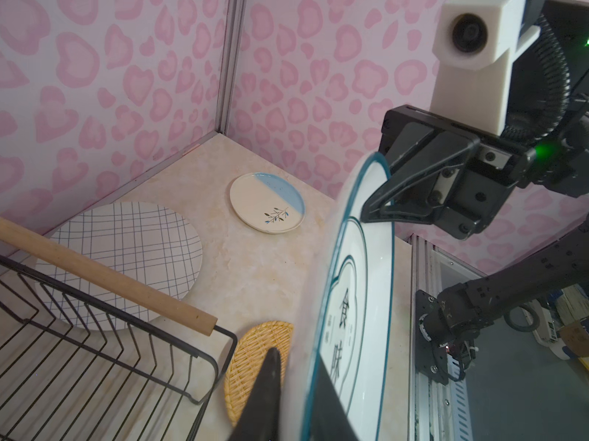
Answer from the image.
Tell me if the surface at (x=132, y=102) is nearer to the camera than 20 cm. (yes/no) no
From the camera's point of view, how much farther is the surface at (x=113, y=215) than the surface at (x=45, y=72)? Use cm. Just about 14.5 cm.
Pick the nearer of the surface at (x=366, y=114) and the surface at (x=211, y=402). The surface at (x=211, y=402) is closest.
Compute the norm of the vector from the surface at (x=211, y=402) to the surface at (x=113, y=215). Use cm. Somewhere around 37.8 cm.
